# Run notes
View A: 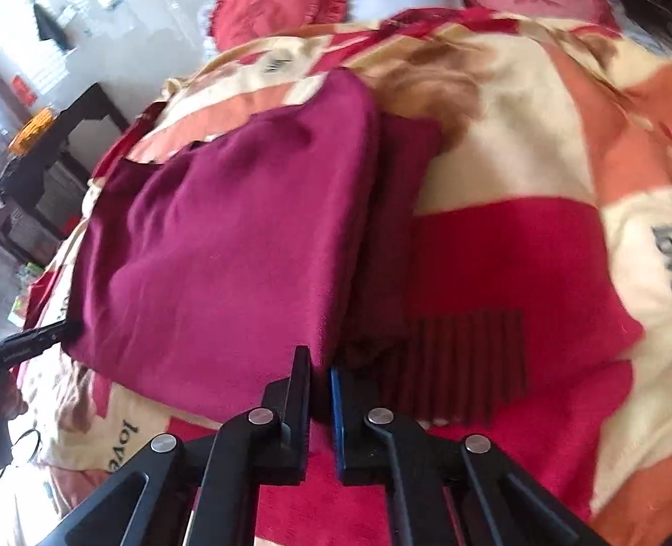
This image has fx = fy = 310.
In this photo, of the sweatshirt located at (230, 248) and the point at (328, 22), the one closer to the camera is the sweatshirt located at (230, 248).
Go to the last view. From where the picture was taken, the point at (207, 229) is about 9.0 inches away.
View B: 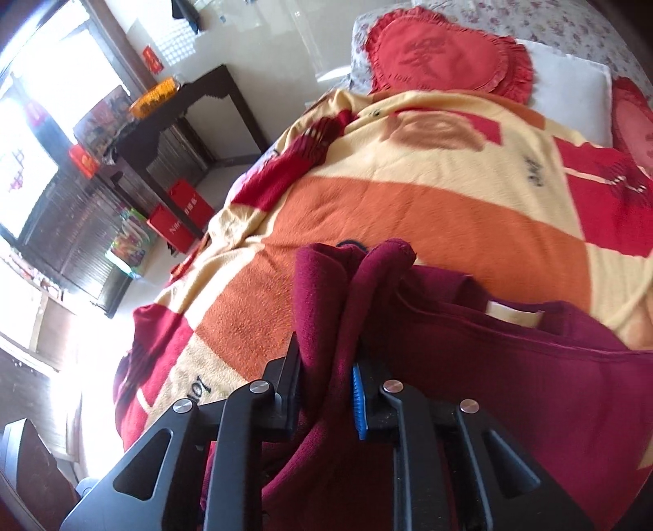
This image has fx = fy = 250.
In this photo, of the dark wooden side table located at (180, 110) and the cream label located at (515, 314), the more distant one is the dark wooden side table.
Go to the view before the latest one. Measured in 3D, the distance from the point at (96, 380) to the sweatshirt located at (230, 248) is 8.0 inches.
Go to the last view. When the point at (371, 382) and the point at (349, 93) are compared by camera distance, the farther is the point at (349, 93).
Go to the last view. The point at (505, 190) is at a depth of 7.2 inches.
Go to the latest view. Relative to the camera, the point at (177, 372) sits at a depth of 9.3 inches.
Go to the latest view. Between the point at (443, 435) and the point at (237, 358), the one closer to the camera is the point at (443, 435).
